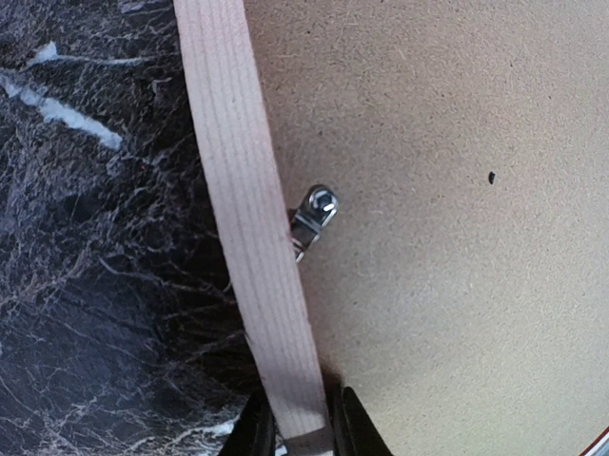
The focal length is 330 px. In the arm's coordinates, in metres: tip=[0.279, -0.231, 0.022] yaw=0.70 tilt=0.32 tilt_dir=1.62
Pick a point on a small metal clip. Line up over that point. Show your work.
Small metal clip: pixel (318, 208)
Where the gripper would land: (304, 401)
Gap right in the image ≈ 0.005 m
Gap up in the image ≈ 0.060 m
Image right, in the arm's axes = (cos(yaw), sin(yaw)) = (cos(0.70), sin(0.70)) = (0.765, 0.644)
Image up, in the arm's axes = (-sin(yaw), cos(yaw)) = (-0.644, 0.765)
Move = gap right × image right + gap up × image up = 0.005 × (0.765, 0.644) + 0.060 × (-0.644, 0.765) = (-0.035, 0.049) m
Goal = tip + move = (0.279, -0.231) + (-0.035, 0.049) = (0.244, -0.182) m
Distance to move = √((-0.035)² + 0.049²) = 0.060 m
Already lined up (within 0.02 m)? 0.060 ≥ 0.02, so no
